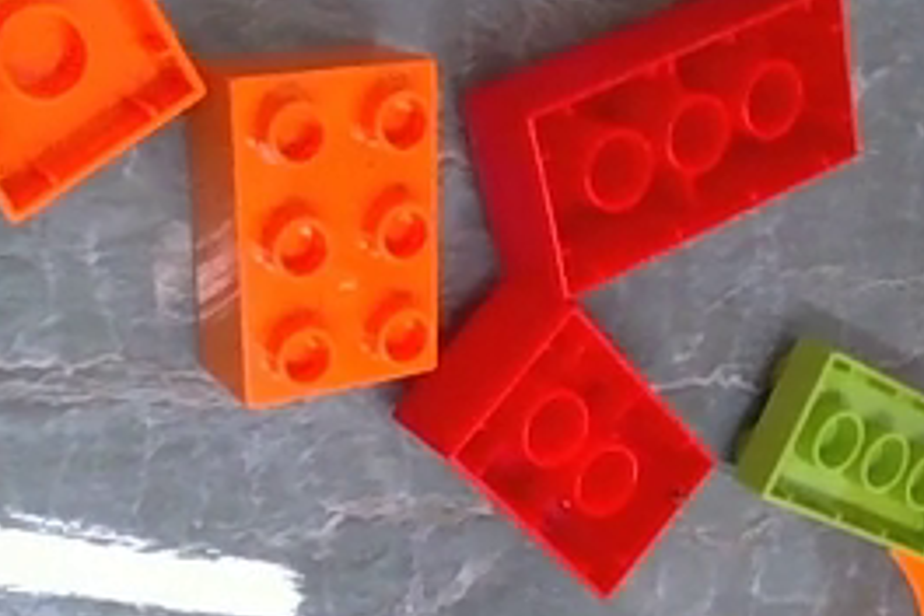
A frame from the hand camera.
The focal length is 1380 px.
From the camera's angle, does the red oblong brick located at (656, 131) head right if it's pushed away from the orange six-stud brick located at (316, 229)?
yes
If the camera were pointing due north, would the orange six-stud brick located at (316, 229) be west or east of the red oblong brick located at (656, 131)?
west
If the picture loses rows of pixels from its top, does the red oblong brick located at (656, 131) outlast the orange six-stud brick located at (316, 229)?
no
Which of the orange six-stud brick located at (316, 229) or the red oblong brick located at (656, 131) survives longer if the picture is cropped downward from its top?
the orange six-stud brick
